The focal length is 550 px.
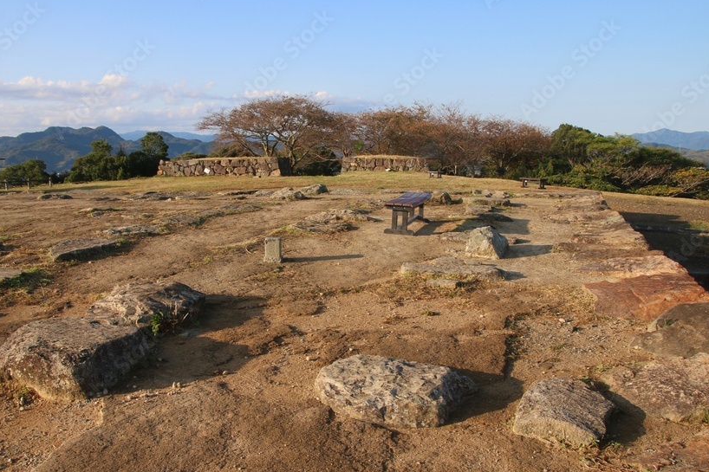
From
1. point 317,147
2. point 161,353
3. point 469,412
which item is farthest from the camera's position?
point 317,147

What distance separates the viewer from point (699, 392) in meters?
3.20

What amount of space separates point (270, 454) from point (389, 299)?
2.72m

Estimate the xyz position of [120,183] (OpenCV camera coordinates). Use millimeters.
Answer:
(-8735, -1978, 20195)

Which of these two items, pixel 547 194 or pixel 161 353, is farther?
pixel 547 194

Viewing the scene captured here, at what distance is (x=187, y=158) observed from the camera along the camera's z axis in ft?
76.0

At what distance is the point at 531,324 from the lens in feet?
15.0

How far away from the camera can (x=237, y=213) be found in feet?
34.1

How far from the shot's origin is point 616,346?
4.07m

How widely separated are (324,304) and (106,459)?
278 cm

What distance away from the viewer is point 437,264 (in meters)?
6.18

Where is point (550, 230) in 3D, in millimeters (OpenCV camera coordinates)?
(3025, -81, 8612)

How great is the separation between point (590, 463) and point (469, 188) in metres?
12.9

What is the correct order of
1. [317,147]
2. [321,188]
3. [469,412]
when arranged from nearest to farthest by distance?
[469,412] → [321,188] → [317,147]

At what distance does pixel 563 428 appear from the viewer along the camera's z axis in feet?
9.45

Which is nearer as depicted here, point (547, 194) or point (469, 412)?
point (469, 412)

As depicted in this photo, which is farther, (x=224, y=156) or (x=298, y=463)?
(x=224, y=156)

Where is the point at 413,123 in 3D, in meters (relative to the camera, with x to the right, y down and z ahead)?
(2.84, -5.43, 26.58)

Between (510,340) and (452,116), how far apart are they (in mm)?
23653

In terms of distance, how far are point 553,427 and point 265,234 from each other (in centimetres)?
598

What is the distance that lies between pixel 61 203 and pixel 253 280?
9139 millimetres

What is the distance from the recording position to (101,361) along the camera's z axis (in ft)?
11.2

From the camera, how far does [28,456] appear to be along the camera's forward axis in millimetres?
2767
